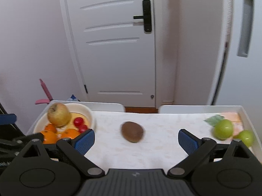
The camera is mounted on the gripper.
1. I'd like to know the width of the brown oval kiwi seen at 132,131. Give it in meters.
0.061 meters
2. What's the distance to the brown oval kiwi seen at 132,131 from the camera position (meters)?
0.337 meters
